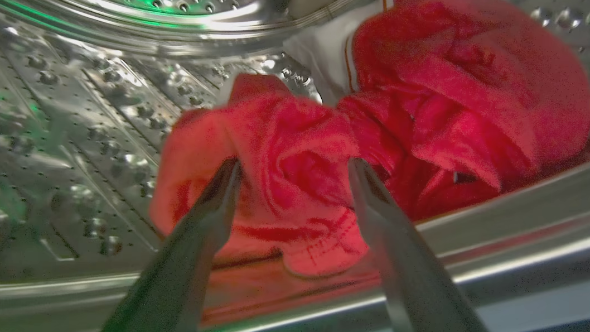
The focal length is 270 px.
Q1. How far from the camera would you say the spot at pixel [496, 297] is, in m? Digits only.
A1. 0.099

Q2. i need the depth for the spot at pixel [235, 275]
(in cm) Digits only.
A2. 12.2

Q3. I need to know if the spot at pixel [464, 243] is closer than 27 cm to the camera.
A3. yes

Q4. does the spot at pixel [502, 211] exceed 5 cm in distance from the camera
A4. yes

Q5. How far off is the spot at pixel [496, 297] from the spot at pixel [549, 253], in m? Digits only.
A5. 0.025

